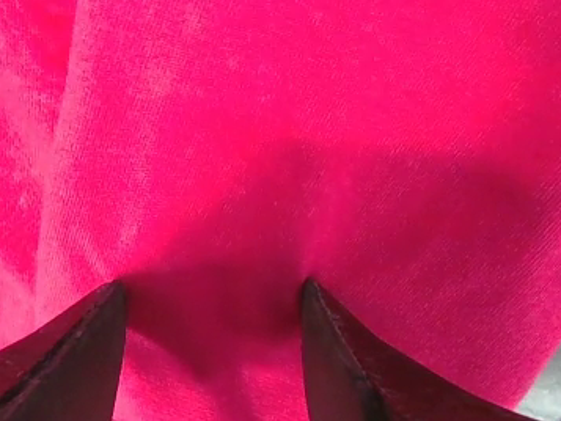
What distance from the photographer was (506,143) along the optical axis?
4.68 inches

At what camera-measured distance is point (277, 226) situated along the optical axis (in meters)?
0.131

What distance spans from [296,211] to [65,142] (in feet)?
0.165

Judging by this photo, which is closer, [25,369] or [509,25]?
[25,369]

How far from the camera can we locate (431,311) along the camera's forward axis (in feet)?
0.450

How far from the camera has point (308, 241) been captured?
133 mm

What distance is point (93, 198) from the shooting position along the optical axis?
13.1cm

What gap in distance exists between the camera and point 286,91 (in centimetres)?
11.9

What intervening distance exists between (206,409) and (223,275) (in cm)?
3.9

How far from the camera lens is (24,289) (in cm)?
14.9

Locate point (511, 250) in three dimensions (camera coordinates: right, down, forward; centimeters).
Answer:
(4.6, 0.8, 12.8)

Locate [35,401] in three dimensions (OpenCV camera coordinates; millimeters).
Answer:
(-34, 26, 82)

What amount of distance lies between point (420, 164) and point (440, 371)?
5.2cm

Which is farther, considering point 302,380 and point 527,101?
point 302,380

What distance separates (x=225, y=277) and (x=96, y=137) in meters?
0.041

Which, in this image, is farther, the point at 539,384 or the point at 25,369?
the point at 539,384

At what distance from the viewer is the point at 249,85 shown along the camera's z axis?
0.388ft

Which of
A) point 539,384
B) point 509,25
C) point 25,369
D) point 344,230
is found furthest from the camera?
point 539,384

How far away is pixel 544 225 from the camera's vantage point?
12.4 cm

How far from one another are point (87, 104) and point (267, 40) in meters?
0.038

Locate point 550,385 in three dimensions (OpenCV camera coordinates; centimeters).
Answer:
(6.7, 4.4, 15.7)

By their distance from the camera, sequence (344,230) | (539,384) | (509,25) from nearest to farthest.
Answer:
1. (509,25)
2. (344,230)
3. (539,384)
